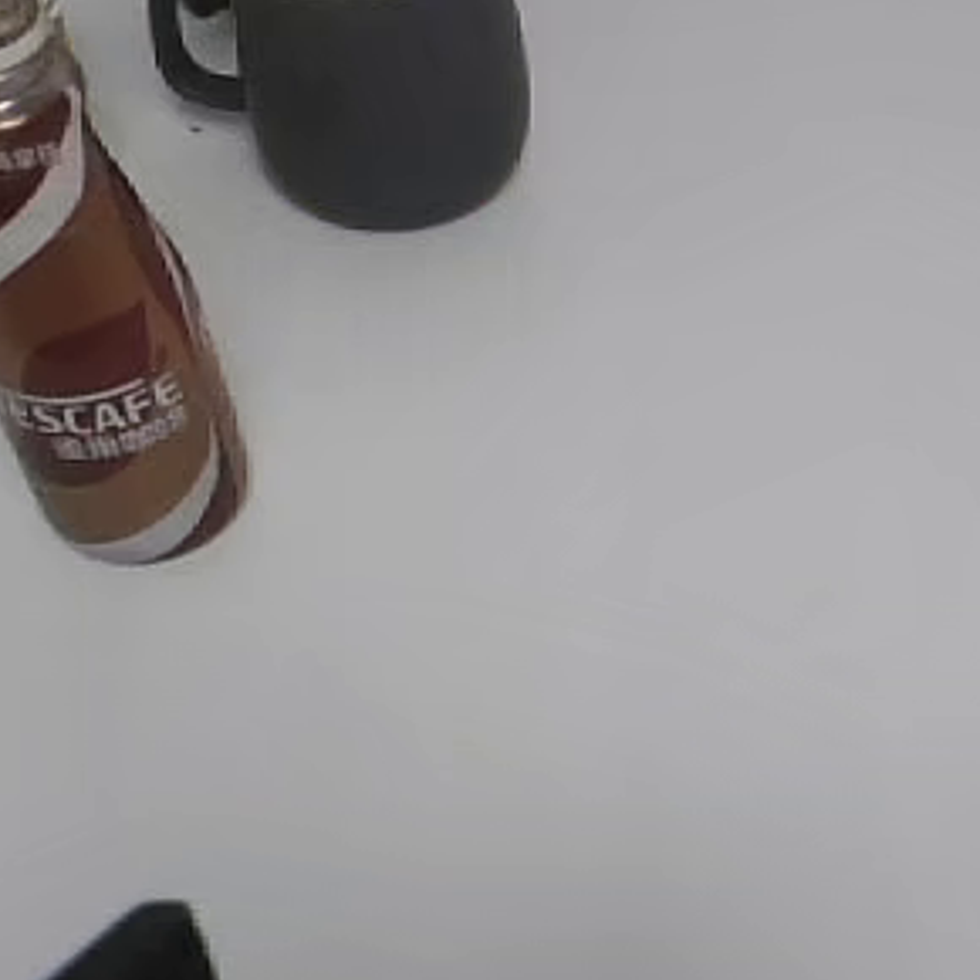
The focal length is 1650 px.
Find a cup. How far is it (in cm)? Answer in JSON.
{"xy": [380, 82], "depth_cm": 48.2}
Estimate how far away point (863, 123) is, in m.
0.552
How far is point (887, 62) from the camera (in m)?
0.572
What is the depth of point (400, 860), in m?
0.392
